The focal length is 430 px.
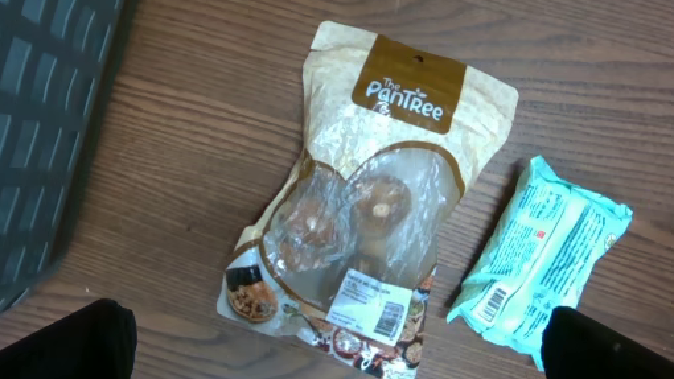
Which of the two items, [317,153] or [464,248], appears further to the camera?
[464,248]

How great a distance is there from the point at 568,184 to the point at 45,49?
319mm

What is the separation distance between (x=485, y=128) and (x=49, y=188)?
281 millimetres

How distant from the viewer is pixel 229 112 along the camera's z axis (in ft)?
1.040

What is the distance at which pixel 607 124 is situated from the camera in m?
0.314

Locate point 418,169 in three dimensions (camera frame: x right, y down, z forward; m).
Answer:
(0.053, -0.013, 0.282)

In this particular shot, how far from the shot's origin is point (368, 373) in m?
0.290

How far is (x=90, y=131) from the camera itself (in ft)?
0.986

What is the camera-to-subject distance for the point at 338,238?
282mm

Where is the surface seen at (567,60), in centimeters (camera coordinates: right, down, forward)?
(17.2, -9.7, 31.5)

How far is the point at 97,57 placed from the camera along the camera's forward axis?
26.6cm

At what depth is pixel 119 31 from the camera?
0.959 feet

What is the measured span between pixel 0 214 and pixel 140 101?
0.429 feet

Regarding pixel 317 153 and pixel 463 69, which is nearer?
pixel 317 153

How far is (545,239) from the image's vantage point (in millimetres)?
288

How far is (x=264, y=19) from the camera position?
0.318m

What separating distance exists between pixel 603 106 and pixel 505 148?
8.0 centimetres

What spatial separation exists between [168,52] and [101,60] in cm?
5.7

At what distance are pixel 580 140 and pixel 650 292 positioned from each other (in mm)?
121

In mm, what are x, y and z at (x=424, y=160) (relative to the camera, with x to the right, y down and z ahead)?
(58, -19, 281)

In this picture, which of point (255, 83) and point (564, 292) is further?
point (255, 83)
